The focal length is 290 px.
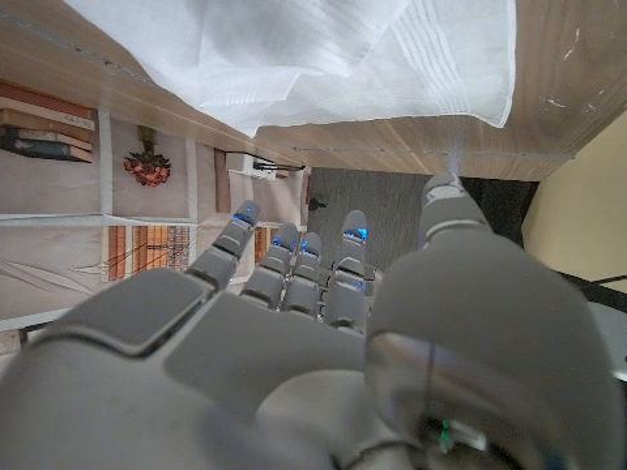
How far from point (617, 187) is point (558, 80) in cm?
153.5

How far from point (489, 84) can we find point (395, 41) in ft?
0.30

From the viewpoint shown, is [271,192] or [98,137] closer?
[98,137]

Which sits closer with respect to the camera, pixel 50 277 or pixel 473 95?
pixel 473 95

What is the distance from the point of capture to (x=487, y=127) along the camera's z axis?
0.33 metres

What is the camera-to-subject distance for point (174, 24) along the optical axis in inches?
6.84

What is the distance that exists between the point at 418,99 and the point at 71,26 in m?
0.31

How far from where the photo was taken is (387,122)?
362 millimetres

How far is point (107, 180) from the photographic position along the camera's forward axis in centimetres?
54.9

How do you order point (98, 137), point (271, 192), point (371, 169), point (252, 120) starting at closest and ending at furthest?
point (252, 120), point (98, 137), point (371, 169), point (271, 192)

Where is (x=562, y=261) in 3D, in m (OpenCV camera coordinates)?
(1.226, 0.124, 1.424)

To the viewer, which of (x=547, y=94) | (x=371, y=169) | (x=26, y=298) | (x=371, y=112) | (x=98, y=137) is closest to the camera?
(x=547, y=94)

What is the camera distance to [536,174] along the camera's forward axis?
1.679 ft

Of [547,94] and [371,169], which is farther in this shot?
[371,169]

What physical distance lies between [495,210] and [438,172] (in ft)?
3.92

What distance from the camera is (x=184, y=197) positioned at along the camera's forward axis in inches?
27.07

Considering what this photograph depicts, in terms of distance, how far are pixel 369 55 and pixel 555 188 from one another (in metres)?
1.67

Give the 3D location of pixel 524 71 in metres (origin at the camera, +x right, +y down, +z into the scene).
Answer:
(0.153, -0.110, 0.215)

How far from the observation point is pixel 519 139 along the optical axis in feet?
1.17

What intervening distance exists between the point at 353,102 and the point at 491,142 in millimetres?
206

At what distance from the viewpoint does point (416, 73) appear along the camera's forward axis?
0.771ft

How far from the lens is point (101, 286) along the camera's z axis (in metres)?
0.56

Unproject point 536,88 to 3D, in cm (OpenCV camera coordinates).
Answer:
(17.8, -10.8, 23.5)
